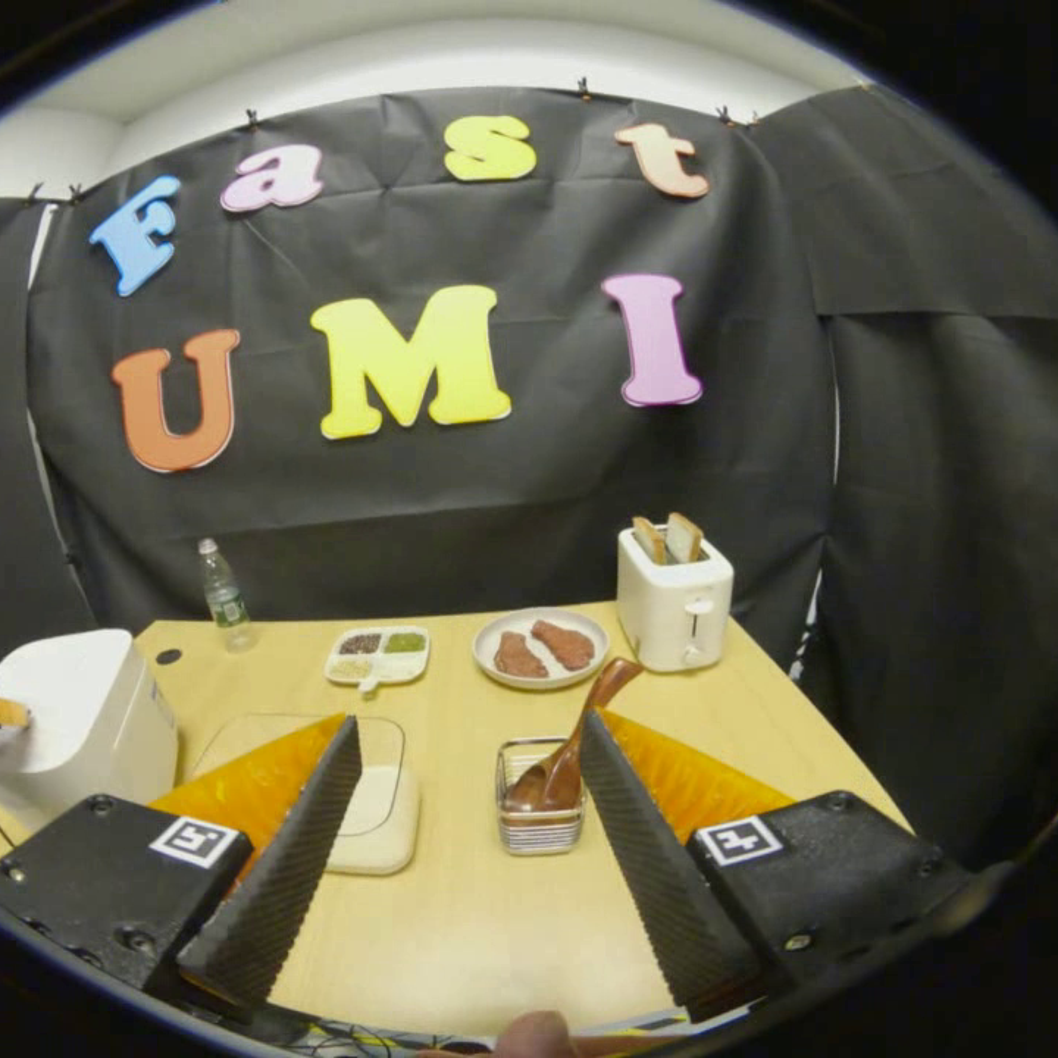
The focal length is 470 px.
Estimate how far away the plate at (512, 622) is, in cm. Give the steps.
Real size ≈ 20.2 cm
Edge pixels: (473, 649), (607, 649)
Apparent size = 607 - 473 = 134 px
Distance = focal length * real size / apparent size = 470 * 20.2 / 134 = 70.9 cm
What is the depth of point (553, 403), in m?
0.836
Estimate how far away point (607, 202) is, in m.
0.717
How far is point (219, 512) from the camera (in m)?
0.849
